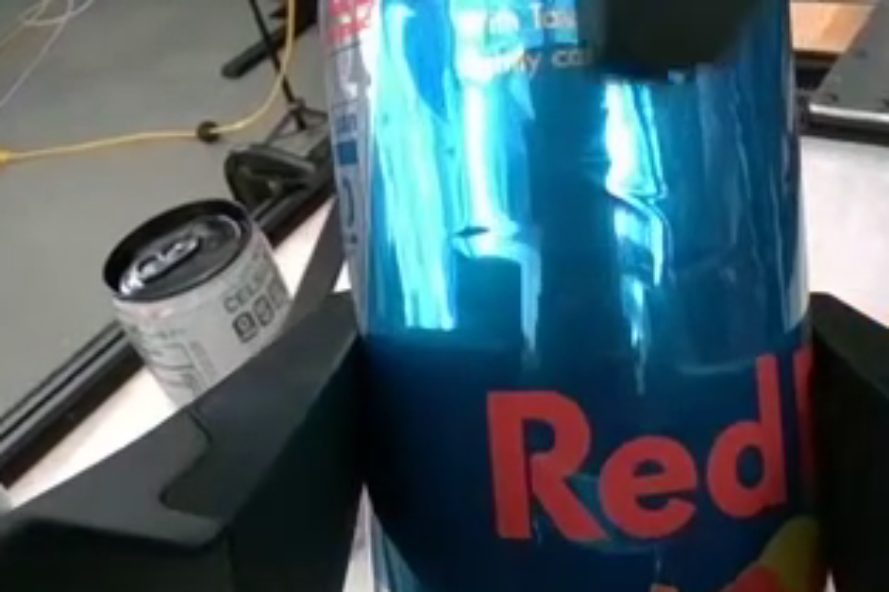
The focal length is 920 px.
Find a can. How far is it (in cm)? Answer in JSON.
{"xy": [573, 230], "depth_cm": 8.2}
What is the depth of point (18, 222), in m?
2.605
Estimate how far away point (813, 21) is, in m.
0.656
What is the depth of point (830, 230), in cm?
48.7
